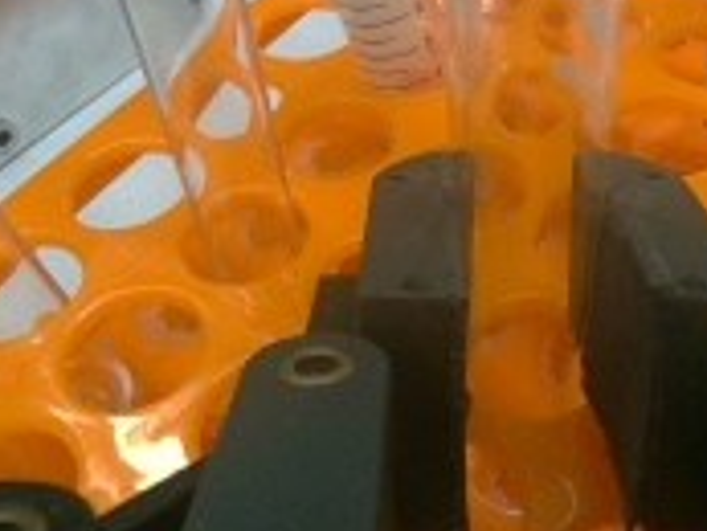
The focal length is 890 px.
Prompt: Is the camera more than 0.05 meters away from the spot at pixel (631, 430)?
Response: Yes.

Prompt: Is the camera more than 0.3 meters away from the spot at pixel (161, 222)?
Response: No.

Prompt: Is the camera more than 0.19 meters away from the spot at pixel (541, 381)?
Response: No.

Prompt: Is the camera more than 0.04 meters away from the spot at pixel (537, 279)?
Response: Yes.

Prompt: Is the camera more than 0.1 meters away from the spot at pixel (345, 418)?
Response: No.

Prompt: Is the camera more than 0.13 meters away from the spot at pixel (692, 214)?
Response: No.

